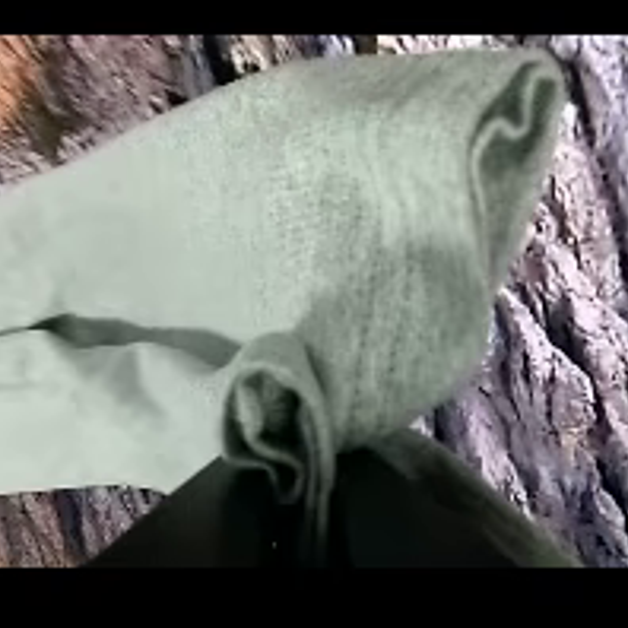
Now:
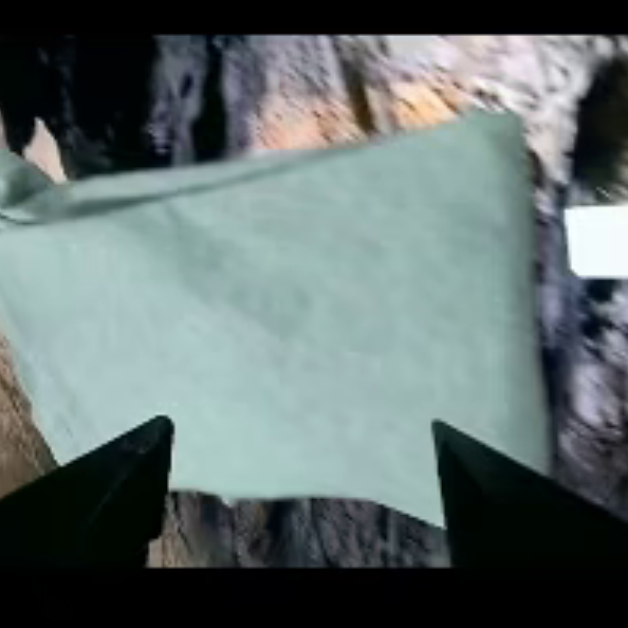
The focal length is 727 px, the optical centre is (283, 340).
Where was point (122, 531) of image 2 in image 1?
on the gripper
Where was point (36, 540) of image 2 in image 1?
on the gripper
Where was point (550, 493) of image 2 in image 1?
on the gripper
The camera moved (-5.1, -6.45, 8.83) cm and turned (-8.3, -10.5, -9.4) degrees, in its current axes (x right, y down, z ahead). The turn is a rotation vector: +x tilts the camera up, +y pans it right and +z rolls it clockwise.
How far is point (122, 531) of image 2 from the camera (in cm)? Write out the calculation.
In image 1: it moves with the camera, so can't triangulate
Estimated depth ~ 13.5 cm
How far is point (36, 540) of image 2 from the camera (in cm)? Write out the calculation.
In image 1: it moves with the camera, so can't triangulate
Estimated depth ~ 10.5 cm
